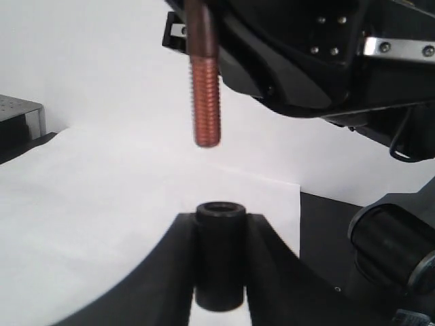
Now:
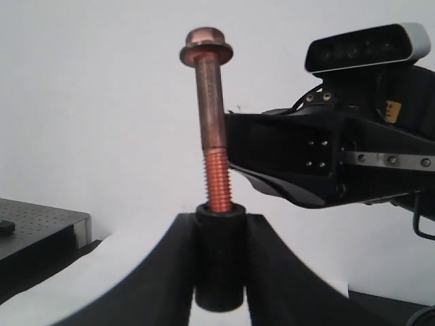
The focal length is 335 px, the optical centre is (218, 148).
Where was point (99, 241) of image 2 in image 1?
[54, 133]
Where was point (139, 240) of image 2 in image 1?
[98, 135]
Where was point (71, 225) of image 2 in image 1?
[22, 115]
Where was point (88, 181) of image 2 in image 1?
[39, 68]
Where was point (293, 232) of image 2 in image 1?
[257, 137]
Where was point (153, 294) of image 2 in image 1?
on the gripper
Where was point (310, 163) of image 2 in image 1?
moved
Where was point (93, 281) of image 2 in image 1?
[49, 171]
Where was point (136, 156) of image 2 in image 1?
[95, 43]
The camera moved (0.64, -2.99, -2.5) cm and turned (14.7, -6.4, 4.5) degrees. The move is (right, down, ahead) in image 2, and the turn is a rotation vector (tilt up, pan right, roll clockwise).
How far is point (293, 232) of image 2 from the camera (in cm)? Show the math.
Same point in image 1: (257, 137)
Lens distortion: small
Corrected for the turn = (257, 137) rotated by (-14.7, 6.4, -4.5) degrees = (300, 220)
Disparity in y = 220 - 232 = -12 px
Pixels from centre = 220 - 148 = 72 px
Depth = (focal length · move down - pixels from centre · move ahead) / disparity = (335 · (-2.99) - 72 · (-2.5)) / (-12) = (-1001.65 - (-180)) / (-12) = -821.65 / (-12) = 68.5 cm
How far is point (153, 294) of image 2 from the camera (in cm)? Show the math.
Same point in image 1: it moves with the camera, so can't triangulate
Depth ≈ 6.9 cm
